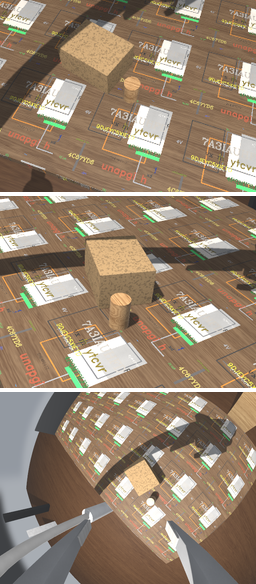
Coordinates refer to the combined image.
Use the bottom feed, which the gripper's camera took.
If you measured from the camera, would the spot at column 113, row 561 or the cylinder at column 151, row 501 be closer? Return JSON. -> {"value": "cylinder at column 151, row 501"}
I'd like the distance from the camera to the box at column 142, row 476. Use millimetres. Return JSON. -> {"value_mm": 366}
Find the depth of the spot at column 69, row 492. Use millimetres. Return JSON. -> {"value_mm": 1881}
